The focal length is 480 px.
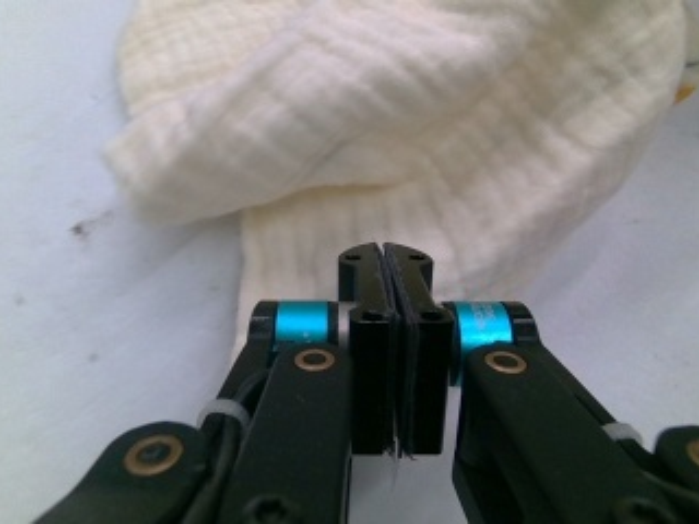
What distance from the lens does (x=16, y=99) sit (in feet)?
0.58

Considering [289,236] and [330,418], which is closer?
[330,418]

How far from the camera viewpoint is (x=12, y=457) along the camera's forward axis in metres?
0.12

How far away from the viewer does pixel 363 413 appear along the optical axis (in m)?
0.08

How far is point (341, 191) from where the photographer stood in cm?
13.0

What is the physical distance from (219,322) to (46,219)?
0.07m

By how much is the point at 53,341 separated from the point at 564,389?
0.13 m

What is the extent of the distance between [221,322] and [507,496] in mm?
92

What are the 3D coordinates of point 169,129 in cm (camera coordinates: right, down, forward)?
(-4.7, -3.4, 12.1)

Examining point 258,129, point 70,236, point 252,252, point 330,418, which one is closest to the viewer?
point 330,418

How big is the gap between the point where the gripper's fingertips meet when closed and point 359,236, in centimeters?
1.7

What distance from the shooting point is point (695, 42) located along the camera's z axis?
0.582ft

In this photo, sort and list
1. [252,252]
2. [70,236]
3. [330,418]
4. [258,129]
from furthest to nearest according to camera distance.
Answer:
[70,236] → [252,252] → [258,129] → [330,418]

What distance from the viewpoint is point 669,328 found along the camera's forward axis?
5.31 inches

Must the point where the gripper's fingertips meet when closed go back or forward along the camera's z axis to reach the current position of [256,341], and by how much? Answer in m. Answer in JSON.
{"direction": "back", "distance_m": 0.031}

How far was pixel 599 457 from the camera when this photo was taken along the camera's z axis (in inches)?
2.14

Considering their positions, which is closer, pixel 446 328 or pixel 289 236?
pixel 446 328

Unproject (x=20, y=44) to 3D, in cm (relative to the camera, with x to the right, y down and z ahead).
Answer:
(-13.6, -9.0, 19.0)

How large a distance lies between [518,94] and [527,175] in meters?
0.03

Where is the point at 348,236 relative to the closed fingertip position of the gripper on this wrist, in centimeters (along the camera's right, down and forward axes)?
(-0.6, -1.4, 0.8)

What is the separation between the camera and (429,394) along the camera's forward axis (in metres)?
0.08

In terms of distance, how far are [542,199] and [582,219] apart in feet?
0.10

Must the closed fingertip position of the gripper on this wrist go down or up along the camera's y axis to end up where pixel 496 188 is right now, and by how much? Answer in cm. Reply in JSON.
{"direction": "up", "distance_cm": 2.7}

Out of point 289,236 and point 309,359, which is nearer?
point 309,359

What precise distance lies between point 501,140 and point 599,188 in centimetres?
3.1

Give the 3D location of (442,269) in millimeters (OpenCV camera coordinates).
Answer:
(22, 2, 116)

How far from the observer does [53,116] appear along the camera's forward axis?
17.2 centimetres
